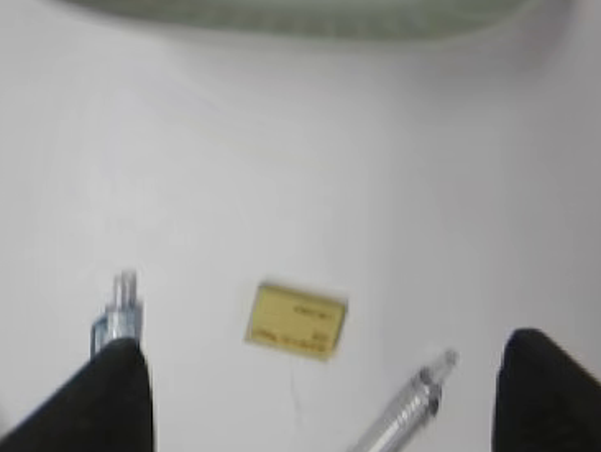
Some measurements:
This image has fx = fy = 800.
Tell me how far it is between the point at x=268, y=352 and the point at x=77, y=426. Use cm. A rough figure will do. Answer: 21 centimeters
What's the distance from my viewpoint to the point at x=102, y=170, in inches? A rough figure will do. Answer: 11 inches
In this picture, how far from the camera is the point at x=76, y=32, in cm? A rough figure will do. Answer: 28 centimeters
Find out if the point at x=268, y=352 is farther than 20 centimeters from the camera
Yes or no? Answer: yes
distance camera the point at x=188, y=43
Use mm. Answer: 282 millimeters
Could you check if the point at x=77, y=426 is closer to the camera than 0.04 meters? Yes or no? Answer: no
